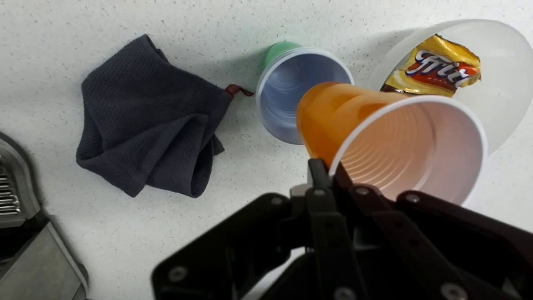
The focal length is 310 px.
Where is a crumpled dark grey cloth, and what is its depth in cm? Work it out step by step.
Location: (145, 116)
Edges: (115, 186), (180, 69)
Apparent span = sqrt((180 - 115)**2 + (186 - 69)**2) = 134 px
Physical span ~ 17.7 cm
Depth = focal length * physical span / apparent span = 310 * 17.7 / 134 = 40.9 cm
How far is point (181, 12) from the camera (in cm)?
35.0
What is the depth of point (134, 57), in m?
0.34
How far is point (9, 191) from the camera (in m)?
0.40
